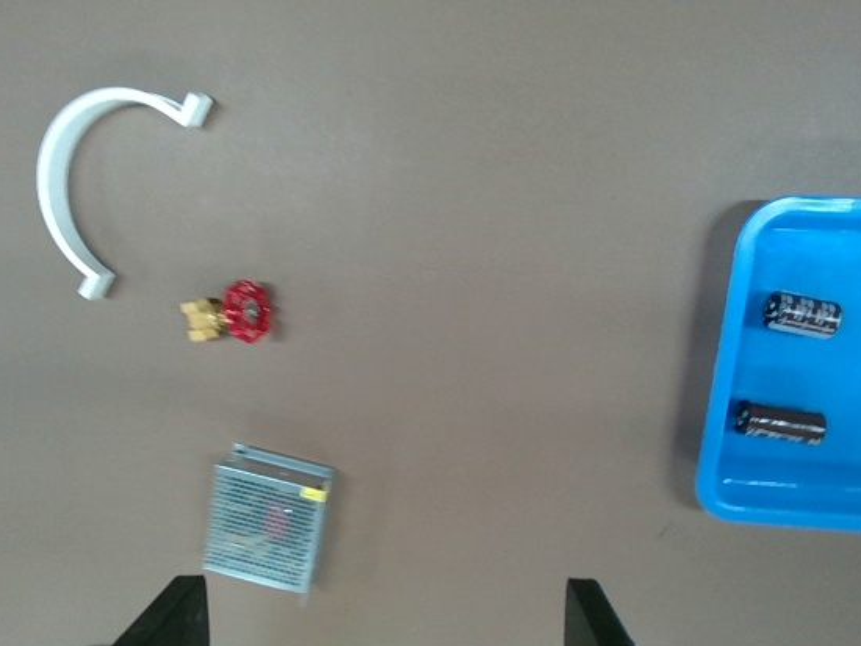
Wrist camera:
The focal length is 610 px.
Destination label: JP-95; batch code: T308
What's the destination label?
JP-95

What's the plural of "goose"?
Geese

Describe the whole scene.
A plain grey-brown surface holds a white C-shaped piece, a small brass valve with a red handwheel, and a metal box with a perforated cover on the left. On the right is a blue tray with two dark cylindrical capacitors in it. Two black gripper fingers show at the bottom edge.

The capacitors at (780, 421) are the target. How far do I shift sideways and vertically to align? Report lengths in cm.
right by 29.6 cm, then up by 0.2 cm

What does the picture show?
It shows a few hardware and electronic parts on a grey-brown surface, with a blue tray on the right and gripper fingers at the bottom.

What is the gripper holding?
The gripper isn't holding or touching anything that can be seen.

